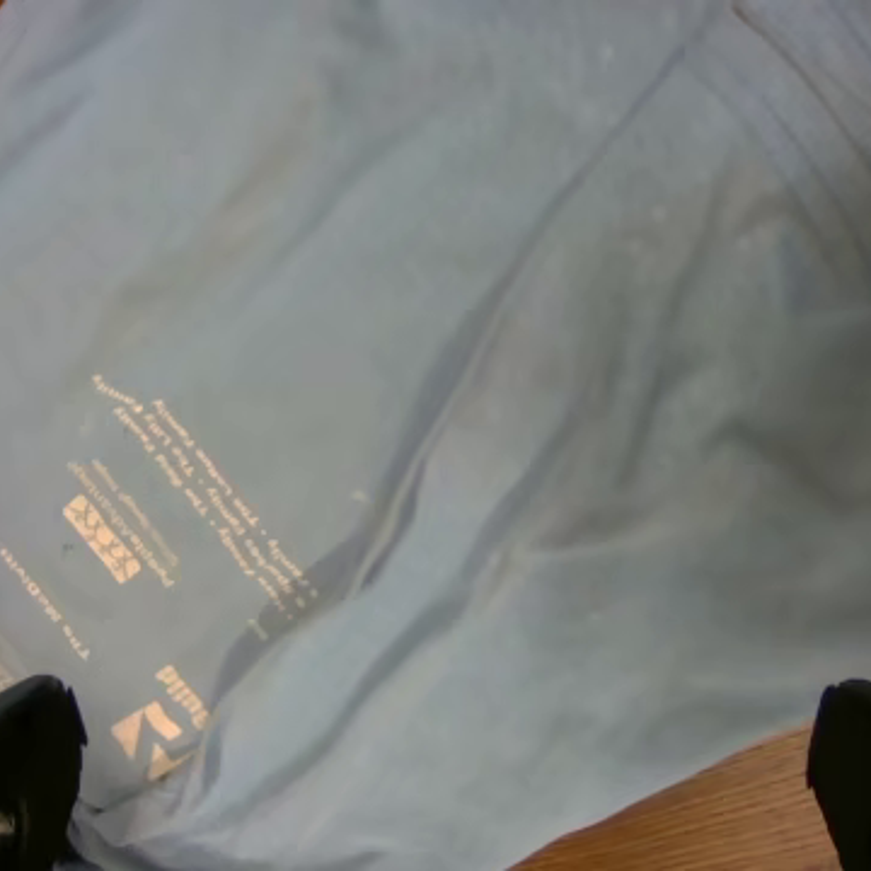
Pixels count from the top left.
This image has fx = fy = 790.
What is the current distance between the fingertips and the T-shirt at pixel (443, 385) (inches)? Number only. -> 6.3
